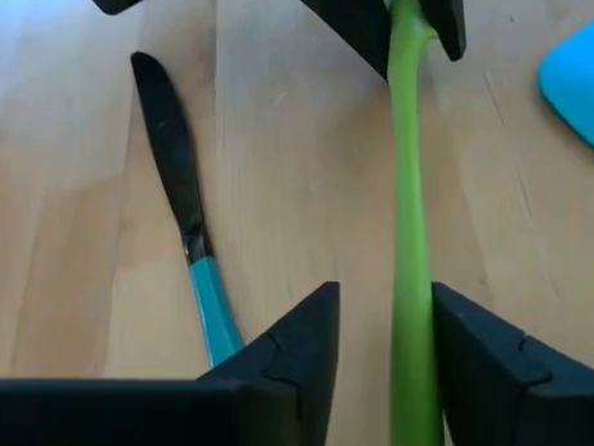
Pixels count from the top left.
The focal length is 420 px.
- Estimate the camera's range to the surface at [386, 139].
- Approximately 0.151 metres
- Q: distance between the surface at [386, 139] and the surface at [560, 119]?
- Approximately 0.059 metres
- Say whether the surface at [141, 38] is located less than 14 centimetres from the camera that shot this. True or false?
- False
